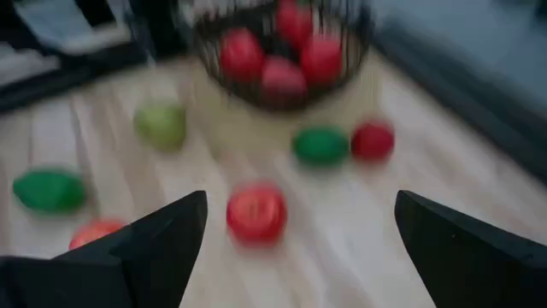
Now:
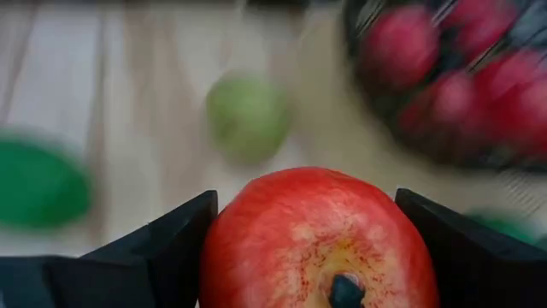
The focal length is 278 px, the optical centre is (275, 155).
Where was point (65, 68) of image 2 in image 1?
[57, 134]
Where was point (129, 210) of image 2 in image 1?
[107, 191]
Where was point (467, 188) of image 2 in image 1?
[314, 121]
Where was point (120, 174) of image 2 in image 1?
[99, 176]
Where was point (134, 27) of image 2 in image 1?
[90, 100]
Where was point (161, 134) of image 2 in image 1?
[117, 151]
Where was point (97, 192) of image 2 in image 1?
[89, 188]
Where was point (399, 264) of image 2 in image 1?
moved
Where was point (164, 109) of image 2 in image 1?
[117, 137]
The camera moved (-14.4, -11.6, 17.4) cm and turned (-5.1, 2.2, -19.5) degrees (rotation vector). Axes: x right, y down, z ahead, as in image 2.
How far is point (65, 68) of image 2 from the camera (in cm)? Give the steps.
In image 1: (57, 134)
Lens distortion: small
Corrected for the turn = (57, 134) rotated by (5.1, -2.2, 19.5) degrees = (59, 30)
Disparity in y = 30 - 68 = -38 px
Pixels from centre = 30 - 155 = -125 px
Depth = (focal length * move down - pixels from centre * move ahead) / disparity = (278 * (-11.6) - (-125) * 17.4) / (-38) = (-3224.8 - (-2175)) / (-38) = -1049.8 / (-38) = 27.6 cm
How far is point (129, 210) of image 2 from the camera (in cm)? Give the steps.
In image 1: (107, 191)
Lens distortion: small
Corrected for the turn = (107, 191) rotated by (5.1, -2.2, 19.5) degrees = (94, 106)
Disparity in y = 106 - 210 = -104 px
Pixels from centre = 106 - 155 = -49 px
Depth = (focal length * move down - pixels from centre * move ahead) / disparity = (278 * (-11.6) - (-49) * 17.4) / (-104) = (-3224.8 - (-852.6)) / (-104) = -2372.2 / (-104) = 22.8 cm
